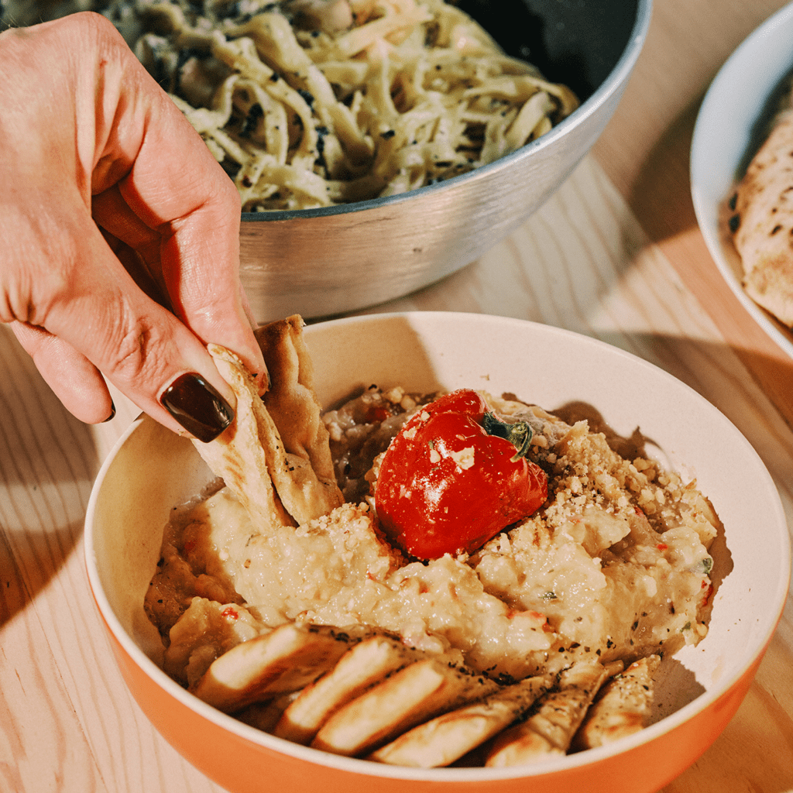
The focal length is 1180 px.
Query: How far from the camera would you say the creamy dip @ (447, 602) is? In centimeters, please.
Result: 30.5 centimeters or so.
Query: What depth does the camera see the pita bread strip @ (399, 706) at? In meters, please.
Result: 0.265 meters, roughly.
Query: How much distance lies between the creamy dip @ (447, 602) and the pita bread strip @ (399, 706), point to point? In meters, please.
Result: About 0.045 meters, straight-line.
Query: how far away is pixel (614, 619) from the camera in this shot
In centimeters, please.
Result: Roughly 30.9 centimeters.
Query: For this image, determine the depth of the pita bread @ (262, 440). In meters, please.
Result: The depth is 0.323 meters.
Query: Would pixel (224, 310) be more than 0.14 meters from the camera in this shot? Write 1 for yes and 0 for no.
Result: 1
